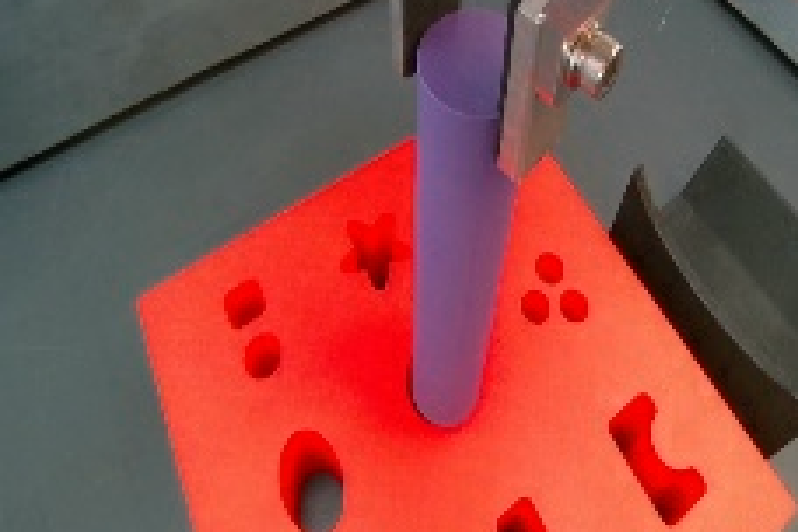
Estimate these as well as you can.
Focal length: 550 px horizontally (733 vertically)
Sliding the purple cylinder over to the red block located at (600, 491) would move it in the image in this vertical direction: down.
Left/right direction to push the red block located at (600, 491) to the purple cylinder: left.
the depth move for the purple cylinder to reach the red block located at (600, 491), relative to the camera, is farther
